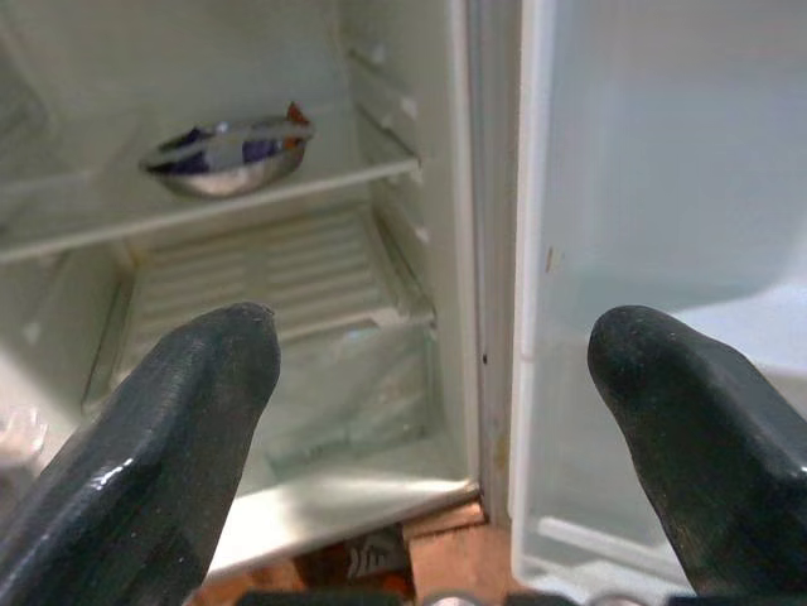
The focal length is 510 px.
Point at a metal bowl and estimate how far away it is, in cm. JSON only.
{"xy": [226, 150], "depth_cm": 47.8}
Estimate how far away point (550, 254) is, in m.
0.296
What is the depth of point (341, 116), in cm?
69.6
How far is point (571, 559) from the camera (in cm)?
48.3
